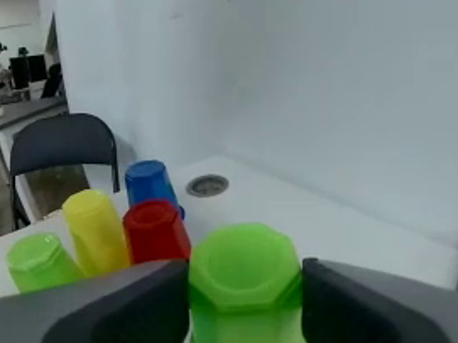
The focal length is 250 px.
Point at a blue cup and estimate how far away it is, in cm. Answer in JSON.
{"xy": [146, 178], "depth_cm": 27.6}
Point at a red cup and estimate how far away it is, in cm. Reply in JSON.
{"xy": [154, 225], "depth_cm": 19.3}
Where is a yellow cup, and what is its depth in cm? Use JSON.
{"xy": [90, 213], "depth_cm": 21.9}
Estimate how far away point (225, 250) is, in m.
0.099
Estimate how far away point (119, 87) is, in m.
0.972
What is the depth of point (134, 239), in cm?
19.1
